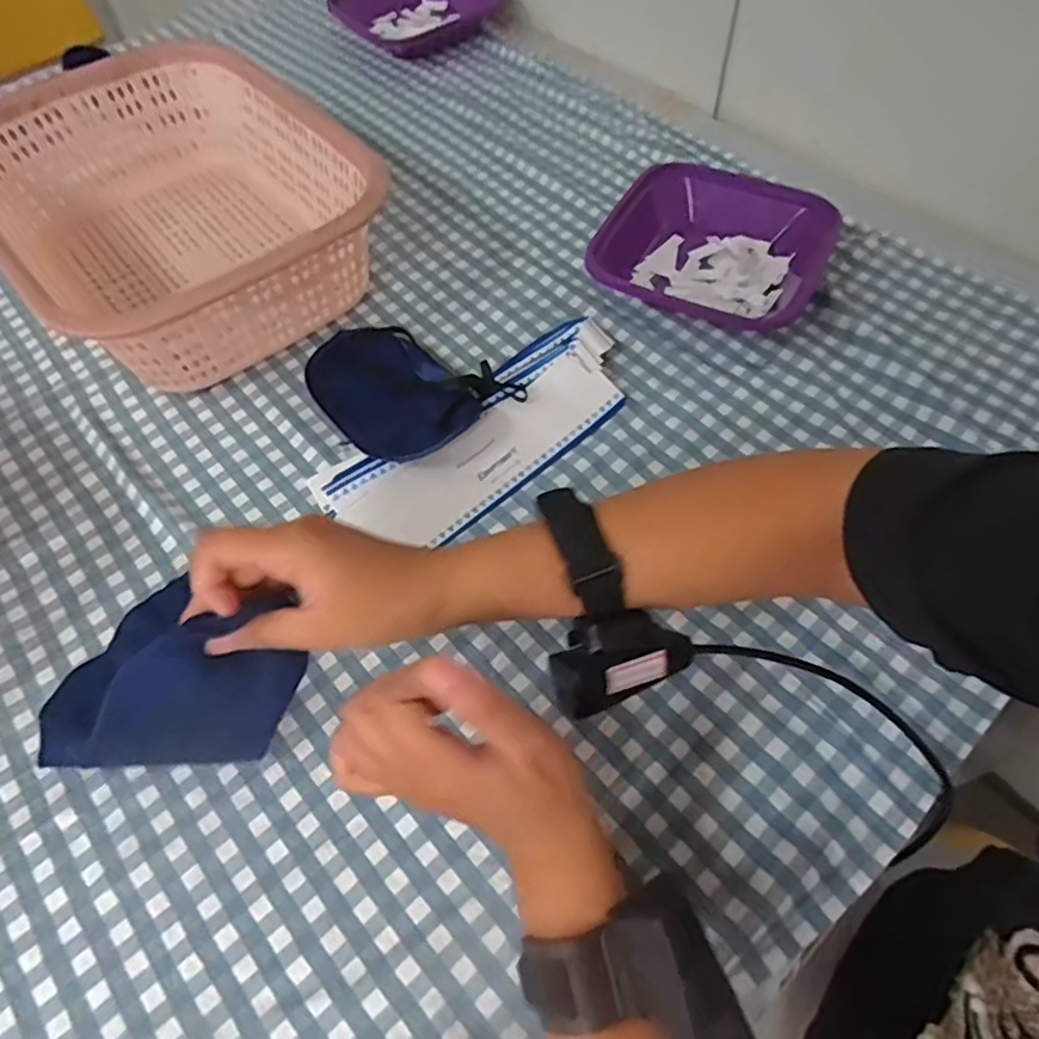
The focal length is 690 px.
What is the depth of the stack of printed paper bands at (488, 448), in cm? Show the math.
Edges: (328, 515), (613, 340)
Physical span: about 25.0 cm
Apparent span = sqrt((613 - 328)^2 + (515 - 340)^2) = 334 px
Distance = focal length * physical span / apparent span = 690 * 25.0 / 334 = 51.6 cm
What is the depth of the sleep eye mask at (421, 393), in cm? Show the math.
Edges: (304, 370), (526, 396)
Physical span: about 17.3 cm
Apparent span = sqrt((526 - 304)^2 + (396 - 370)^2) = 224 px
Distance = focal length * physical span / apparent span = 690 * 17.3 / 224 = 53.3 cm
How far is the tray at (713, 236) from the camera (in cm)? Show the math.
Edges: (605, 218), (822, 282)
Physical span: about 19.9 cm
Apparent span = sqrt((822 - 605)^2 + (282 - 218)^2) = 226 px
Distance = focal length * physical span / apparent span = 690 * 19.9 / 226 = 60.8 cm
